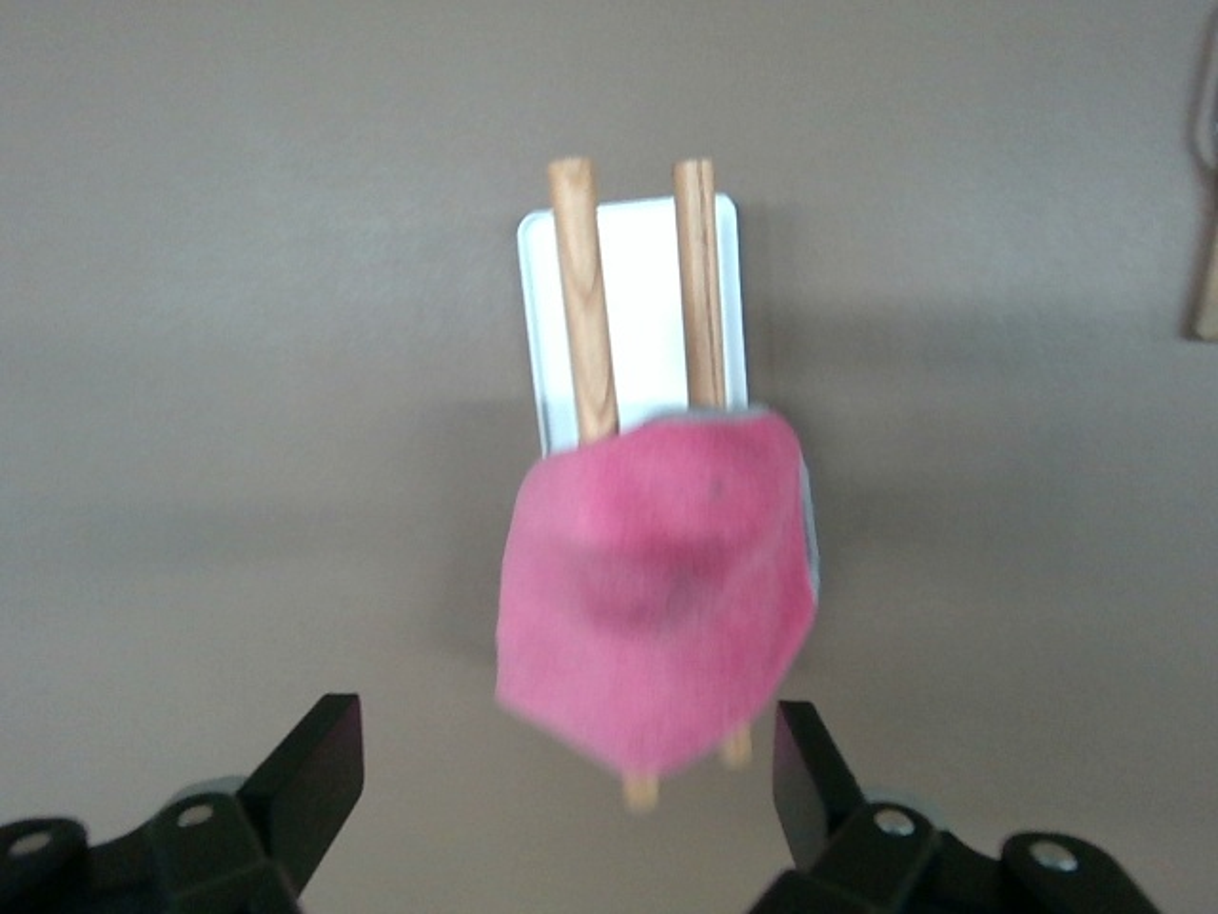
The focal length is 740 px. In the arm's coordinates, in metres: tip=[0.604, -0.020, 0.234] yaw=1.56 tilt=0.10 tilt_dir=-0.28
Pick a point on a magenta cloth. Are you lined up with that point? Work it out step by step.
Magenta cloth: at (657, 600)
Spot straight below the gripper: (593, 587)
Offset right in the image ≈ 0.023 m
Offset up in the image ≈ -0.006 m
Image right, in the arm's axes = (cos(yaw), sin(yaw)) = (cos(1.56), sin(1.56)) = (0.011, 1.000)
Image up, in the arm's axes = (-sin(yaw), cos(yaw)) = (-1.000, 0.011)
Move = offset right · image right + offset up · image up = 0.023 · (0.011, 1.000) + (-0.006) · (-1.000, 0.011) = (0.006, 0.023) m
Goal = tip + move = (0.604, -0.020) + (0.006, 0.023) = (0.610, 0.003) m
Length of the move = √(0.006² + 0.023²) = 0.024 m
Lined up (within 0.02 m)? 0.024 ≥ 0.02, so no
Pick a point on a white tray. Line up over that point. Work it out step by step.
White tray: at (640, 267)
Spot straight below the gripper: (593, 587)
Offset right in the image ≈ 0.020 m
Offset up in the image ≈ 0.121 m
Image right, in the arm's axes = (cos(yaw), sin(yaw)) = (cos(1.56), sin(1.56)) = (0.011, 1.000)
Image up, in the arm's axes = (-sin(yaw), cos(yaw)) = (-1.000, 0.011)
Move = offset right · image right + offset up · image up = 0.020 · (0.011, 1.000) + 0.121 · (-1.000, 0.011) = (-0.121, 0.021) m
Goal = tip + move = (0.604, -0.020) + (-0.121, 0.021) = (0.483, 0.001) m
Length of the move = √((-0.121)² + 0.021²) = 0.123 m
Already lined up (within 0.02 m)? 0.123 ≥ 0.02, so no
